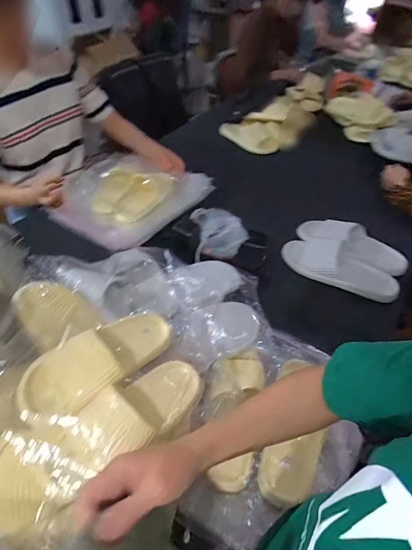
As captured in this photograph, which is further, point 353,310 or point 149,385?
point 353,310

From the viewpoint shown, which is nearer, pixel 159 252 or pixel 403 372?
pixel 403 372

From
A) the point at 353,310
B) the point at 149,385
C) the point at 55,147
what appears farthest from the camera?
the point at 55,147

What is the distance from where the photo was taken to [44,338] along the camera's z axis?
54.7 centimetres

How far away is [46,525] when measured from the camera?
407 millimetres

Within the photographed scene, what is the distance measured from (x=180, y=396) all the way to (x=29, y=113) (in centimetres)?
103.7

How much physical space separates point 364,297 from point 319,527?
714 mm

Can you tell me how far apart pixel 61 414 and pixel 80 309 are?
0.21 meters

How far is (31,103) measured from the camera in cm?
107.6

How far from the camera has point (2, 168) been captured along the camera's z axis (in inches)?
44.09

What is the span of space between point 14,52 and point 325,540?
1263mm

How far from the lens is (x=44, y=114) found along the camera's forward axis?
1114 mm

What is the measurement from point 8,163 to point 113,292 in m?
0.72

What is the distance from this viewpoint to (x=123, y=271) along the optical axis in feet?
2.42

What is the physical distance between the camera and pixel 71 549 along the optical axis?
0.787 ft

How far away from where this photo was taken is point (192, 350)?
0.61m

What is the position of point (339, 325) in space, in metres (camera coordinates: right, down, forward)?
(0.364, 0.137, 0.936)

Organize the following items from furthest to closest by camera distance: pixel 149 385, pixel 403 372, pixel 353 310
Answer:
1. pixel 353 310
2. pixel 149 385
3. pixel 403 372

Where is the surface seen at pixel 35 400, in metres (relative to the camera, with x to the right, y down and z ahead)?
(-0.221, 0.163, 0.445)

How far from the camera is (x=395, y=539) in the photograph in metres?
0.20

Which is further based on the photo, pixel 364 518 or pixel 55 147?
pixel 55 147

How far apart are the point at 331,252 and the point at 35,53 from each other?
1.04 m

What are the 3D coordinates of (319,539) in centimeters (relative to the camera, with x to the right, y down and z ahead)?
(7.7, 18.0, 23.4)
